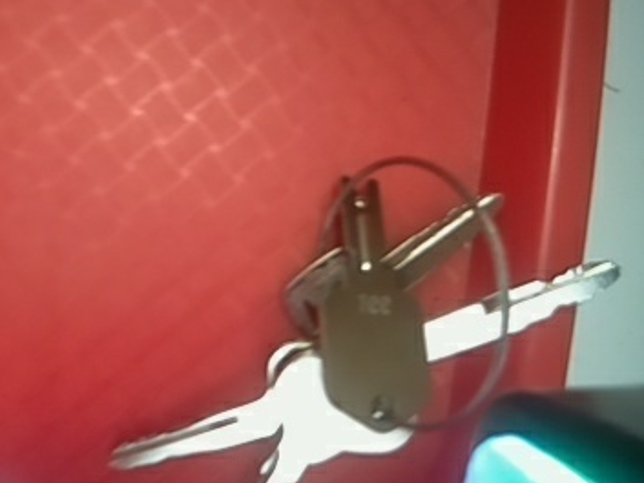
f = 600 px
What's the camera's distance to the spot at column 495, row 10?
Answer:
Maybe 14.5 centimetres.
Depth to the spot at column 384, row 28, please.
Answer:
Around 14.0 centimetres.
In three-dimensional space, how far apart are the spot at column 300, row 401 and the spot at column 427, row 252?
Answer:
Close to 4.2 centimetres.
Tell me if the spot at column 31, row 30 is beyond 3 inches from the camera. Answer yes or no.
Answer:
yes
